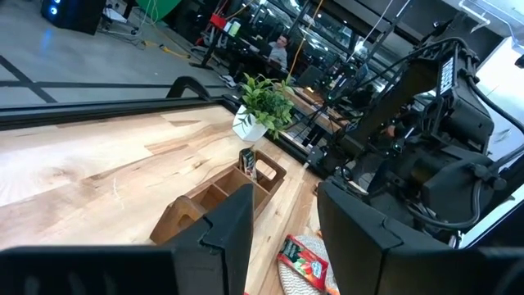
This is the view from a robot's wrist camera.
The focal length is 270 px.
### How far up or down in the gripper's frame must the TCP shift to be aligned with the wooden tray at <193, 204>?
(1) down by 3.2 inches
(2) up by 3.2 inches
(1)

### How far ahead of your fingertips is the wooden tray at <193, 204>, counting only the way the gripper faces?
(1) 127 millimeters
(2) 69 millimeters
(1)

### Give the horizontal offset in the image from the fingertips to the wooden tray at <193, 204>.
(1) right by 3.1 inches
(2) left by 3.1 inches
(2)

